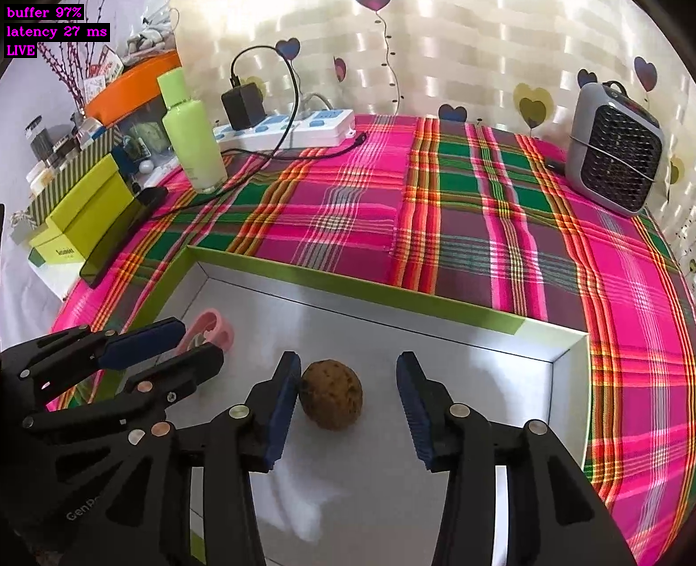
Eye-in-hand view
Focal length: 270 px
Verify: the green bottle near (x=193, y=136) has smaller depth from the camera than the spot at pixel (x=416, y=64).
Yes
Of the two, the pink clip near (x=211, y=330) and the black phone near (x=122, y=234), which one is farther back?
The black phone
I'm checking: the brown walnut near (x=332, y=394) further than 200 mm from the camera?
No
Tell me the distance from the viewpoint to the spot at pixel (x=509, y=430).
66 mm
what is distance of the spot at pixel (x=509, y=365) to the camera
121 mm
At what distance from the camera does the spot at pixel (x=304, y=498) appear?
96 mm
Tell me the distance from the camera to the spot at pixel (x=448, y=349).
133 mm
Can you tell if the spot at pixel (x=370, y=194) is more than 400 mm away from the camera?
No
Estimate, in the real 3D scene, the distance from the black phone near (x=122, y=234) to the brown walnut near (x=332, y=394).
323 mm
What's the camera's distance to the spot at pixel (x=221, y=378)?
138 mm
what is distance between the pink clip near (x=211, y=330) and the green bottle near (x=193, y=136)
216 mm
